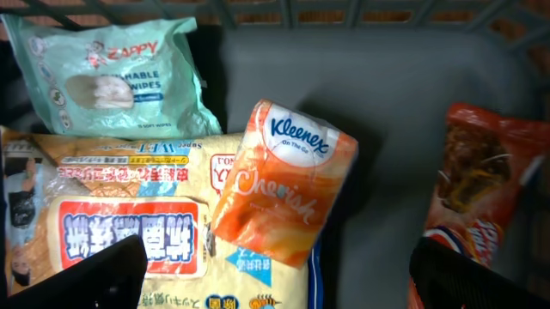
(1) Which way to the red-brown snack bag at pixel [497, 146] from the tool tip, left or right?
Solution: Right
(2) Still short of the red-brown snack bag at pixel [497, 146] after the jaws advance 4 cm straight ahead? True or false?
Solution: True
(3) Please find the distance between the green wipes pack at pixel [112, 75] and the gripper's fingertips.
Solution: 14.1 cm
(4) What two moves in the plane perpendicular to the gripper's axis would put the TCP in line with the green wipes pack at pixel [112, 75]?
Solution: Left: 9.6 cm; up: 4.3 cm
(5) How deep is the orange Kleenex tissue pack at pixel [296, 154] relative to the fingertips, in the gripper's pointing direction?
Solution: 4.8 cm
